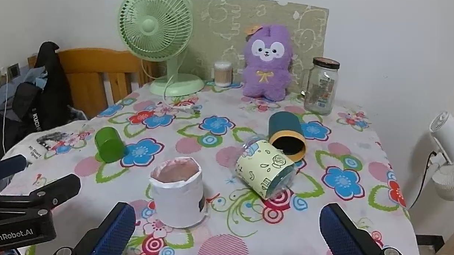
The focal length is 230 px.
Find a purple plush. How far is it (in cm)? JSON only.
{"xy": [268, 51], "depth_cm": 58.6}
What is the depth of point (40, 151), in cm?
49.5
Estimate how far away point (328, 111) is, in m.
0.56
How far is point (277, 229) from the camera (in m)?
0.27
